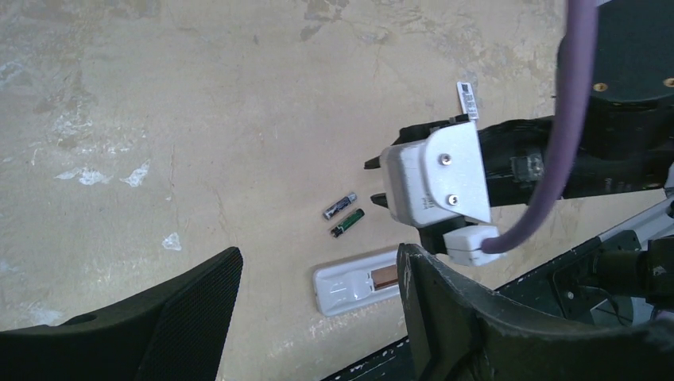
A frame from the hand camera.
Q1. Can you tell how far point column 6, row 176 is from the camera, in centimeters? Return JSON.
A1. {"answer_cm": 28.4}

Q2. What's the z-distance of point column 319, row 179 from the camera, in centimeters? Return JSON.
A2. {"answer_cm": 37.9}

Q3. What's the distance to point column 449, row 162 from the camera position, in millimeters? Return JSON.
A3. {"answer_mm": 163}

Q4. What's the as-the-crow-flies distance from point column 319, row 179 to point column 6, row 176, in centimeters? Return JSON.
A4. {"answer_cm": 27.4}

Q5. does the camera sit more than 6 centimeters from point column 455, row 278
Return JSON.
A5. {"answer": true}

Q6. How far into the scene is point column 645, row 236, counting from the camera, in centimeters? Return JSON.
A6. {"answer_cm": 55.6}

